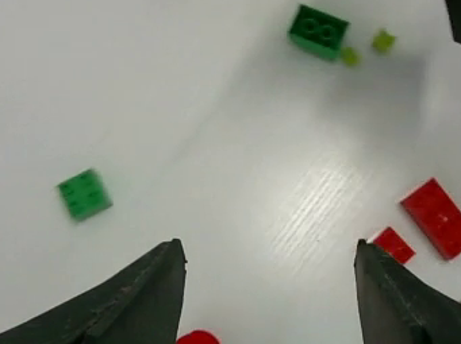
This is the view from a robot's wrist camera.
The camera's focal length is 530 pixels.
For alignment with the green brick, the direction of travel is left.
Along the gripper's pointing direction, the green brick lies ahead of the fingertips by 19.2 cm.
